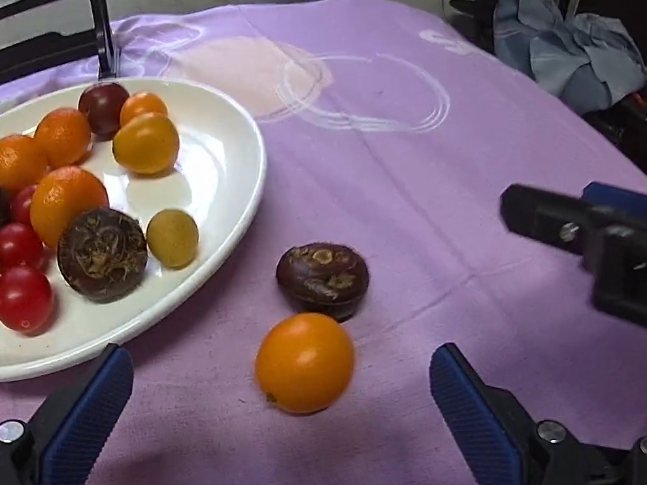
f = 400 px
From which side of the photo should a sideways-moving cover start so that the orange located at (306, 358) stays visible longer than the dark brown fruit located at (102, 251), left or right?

left

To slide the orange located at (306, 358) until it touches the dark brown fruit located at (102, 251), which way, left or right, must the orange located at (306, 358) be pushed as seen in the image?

left

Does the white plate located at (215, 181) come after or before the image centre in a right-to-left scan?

after

